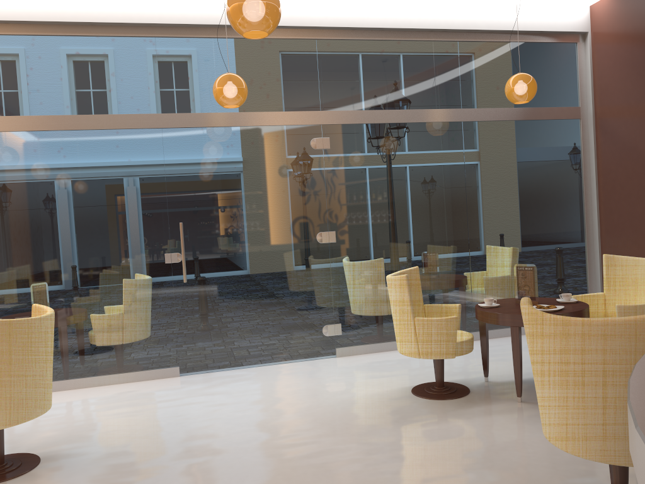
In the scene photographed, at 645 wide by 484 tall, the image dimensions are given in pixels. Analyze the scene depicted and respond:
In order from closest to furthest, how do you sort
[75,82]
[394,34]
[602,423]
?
1. [602,423]
2. [75,82]
3. [394,34]

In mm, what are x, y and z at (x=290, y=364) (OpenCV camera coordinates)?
(-340, 1282, 5847)

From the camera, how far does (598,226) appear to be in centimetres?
665

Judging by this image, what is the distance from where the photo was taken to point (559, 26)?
648 centimetres

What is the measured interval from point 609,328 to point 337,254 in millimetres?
3850

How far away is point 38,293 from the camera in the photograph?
17.5 feet

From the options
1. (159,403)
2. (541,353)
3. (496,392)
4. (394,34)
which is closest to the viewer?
(541,353)

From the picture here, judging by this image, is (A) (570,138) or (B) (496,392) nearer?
(B) (496,392)

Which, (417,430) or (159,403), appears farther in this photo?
(159,403)

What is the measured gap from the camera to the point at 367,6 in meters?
5.94

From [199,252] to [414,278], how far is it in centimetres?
219

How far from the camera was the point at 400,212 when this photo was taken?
6.17 meters

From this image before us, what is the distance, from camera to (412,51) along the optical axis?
20.2ft

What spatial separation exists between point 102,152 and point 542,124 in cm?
488

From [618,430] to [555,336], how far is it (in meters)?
0.45

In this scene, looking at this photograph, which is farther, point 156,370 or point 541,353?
point 156,370

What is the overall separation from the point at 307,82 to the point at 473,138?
1.99 m

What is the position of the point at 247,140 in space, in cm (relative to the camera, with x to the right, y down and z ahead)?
(-78, -105, 576)

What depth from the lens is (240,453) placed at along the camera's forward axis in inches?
143

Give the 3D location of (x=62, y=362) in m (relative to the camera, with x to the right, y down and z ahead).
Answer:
(-2.51, 1.16, 5.39)

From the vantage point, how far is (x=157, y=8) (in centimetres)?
545

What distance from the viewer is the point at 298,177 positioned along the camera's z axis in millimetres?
5893

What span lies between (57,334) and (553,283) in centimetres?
545
